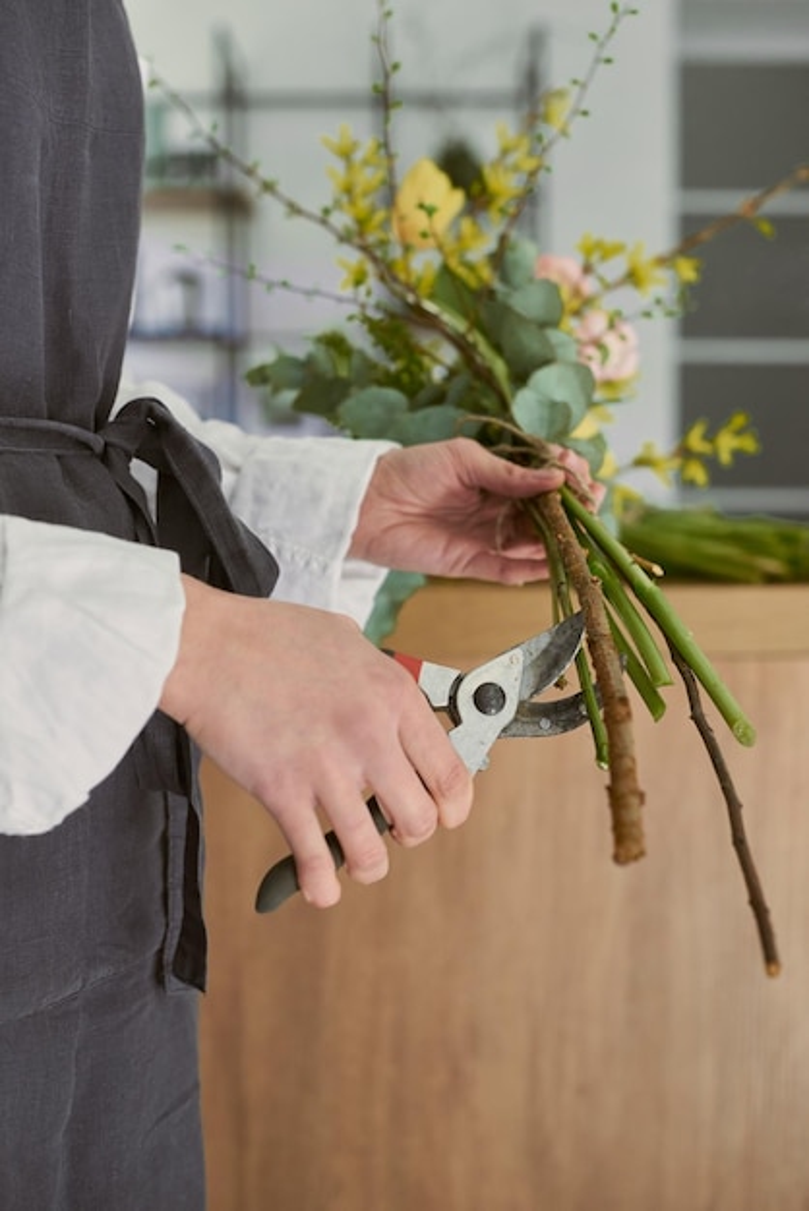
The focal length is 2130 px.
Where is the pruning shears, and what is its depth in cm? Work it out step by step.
Location: (477, 718)
Edge pixels: (256, 896), (581, 633)
Span in the image = √((581 − 256)² + (896 − 633)²) = 418 px
Real span ≈ 20.2 cm
Distance = focal length × real span / span in the image = 2130 × 20.2 / 418 = 102.9 cm
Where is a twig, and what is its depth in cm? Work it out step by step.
Location: (606, 685)
Edge pixels: (556, 492), (641, 856)
Span in the image = √((641 − 556)² + (856 − 492)²) = 374 px
Real span ≈ 15.6 cm
Distance = focal length × real span / span in the image = 2130 × 15.6 / 374 = 88.8 cm
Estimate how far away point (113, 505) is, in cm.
107.1
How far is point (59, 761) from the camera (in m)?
0.875
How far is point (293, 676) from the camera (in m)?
0.893
